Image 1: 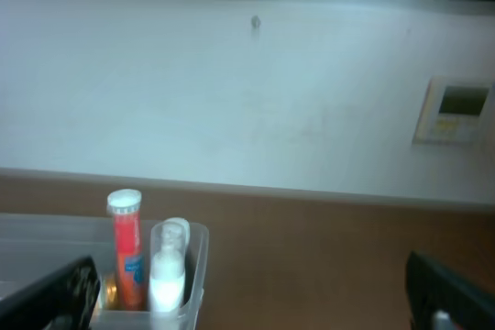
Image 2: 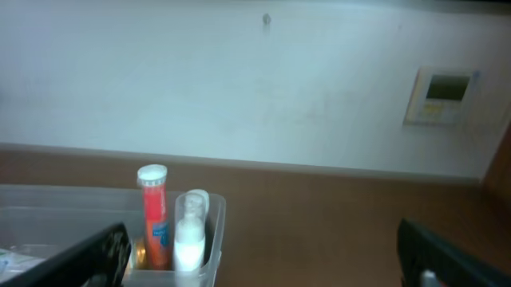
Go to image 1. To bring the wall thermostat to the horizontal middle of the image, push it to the left.
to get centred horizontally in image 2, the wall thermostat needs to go left.
